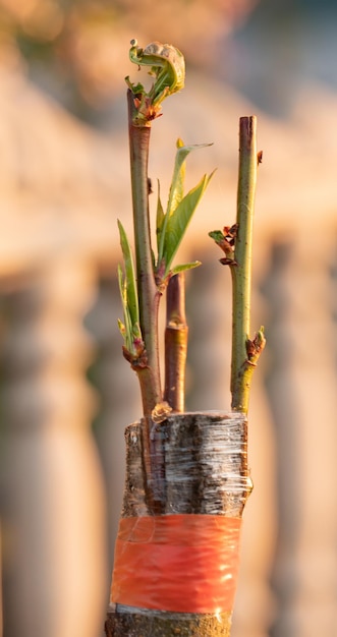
Query: More than 7 cm wide: is that true of the plastic wrap tape near (177, 563)?
Result: nope
Query: Need to know how long the wooden stem near (175, 343) is before moving on.
Result: roughly 5.5 cm
Query: The green stem near (146, 257) — real length?
Result: roughly 11.5 cm
Query: I'm curious how long the young green branch near (242, 269) is.
Result: roughly 10.7 cm
